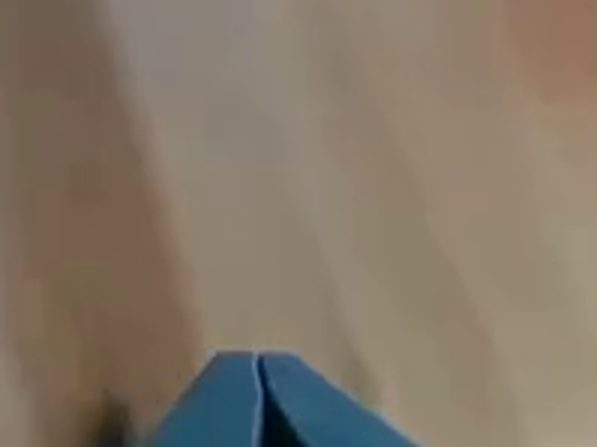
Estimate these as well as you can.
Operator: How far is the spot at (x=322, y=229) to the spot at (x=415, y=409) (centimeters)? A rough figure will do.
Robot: 5 cm
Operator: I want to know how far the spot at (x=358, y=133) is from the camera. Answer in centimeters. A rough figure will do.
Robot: 27 cm
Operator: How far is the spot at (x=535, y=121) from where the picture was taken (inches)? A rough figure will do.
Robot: 12 in
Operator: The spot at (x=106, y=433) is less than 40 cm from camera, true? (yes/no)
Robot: yes
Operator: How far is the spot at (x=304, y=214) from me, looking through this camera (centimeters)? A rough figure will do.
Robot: 24 cm
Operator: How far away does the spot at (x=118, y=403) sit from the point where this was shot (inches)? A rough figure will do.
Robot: 8 in
